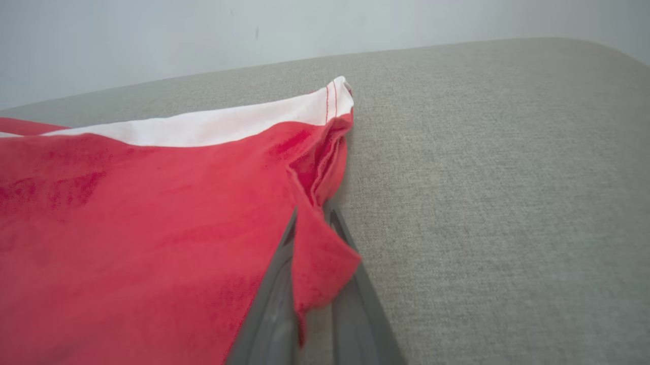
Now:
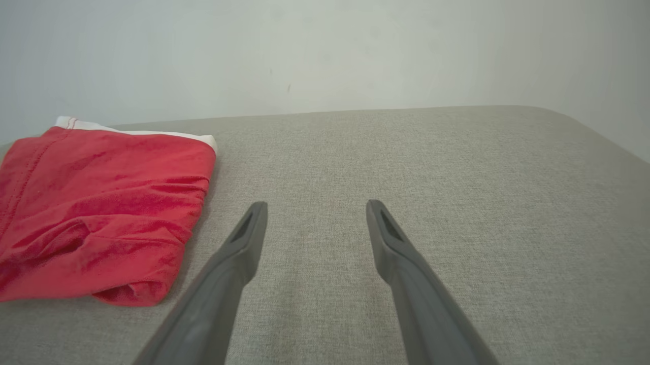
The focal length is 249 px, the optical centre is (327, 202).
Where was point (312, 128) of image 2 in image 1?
[275, 84]
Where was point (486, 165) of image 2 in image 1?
[521, 126]
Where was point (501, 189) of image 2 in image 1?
[548, 168]
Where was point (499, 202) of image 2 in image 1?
[547, 190]
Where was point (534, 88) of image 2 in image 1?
[566, 15]
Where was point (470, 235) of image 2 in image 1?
[505, 256]
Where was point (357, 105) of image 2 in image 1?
[344, 50]
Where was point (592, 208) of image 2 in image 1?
out of view
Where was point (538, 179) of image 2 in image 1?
[600, 146]
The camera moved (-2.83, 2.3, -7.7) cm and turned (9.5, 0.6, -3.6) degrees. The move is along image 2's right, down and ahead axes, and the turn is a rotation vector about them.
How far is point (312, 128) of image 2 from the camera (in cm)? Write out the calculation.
Match in image 1: (275, 84)
Lens distortion: small
Corrected for the turn = (275, 84) rotated by (-9.5, -0.6, 3.6) degrees = (281, 128)
Parallax in x = 281 − 312 = -31 px
Pixels from centre = 281 − 327 = -46 px
Depth = (focal length × move right − pixels from centre × move ahead) / parallax = (249 × (-2.83) − (-46) × (-7.7)) / (-31) = (-704.67 − 354.2) / (-31) = -1058.87 / (-31) = 34.2 cm
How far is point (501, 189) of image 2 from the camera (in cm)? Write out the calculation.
Match in image 1: (548, 168)
Lens distortion: small
Corrected for the turn = (548, 168) rotated by (-9.5, -0.6, 3.6) degrees = (543, 223)
Parallax in x = 543 − 501 = 42 px
Pixels from centre = 543 − 327 = 216 px
Depth = (focal length × move right − pixels from centre × move ahead) / parallax = (249 × (-2.83) − 216 × (-7.7)) / 42 = (-704.67 − (-1663.2)) / 42 = 958.53 / 42 = 22.8 cm
